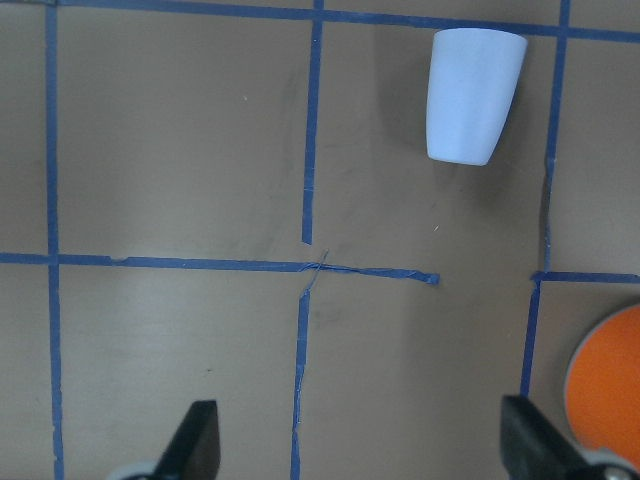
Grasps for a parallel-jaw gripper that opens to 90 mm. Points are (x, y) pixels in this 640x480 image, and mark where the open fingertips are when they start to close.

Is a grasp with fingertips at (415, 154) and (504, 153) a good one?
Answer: No

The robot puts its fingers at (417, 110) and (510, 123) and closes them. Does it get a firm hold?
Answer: Yes

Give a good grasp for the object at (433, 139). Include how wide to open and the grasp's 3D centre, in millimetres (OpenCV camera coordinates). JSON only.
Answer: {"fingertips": [[417, 95], [515, 111]], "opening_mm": 89, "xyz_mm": [128, -121, 407]}

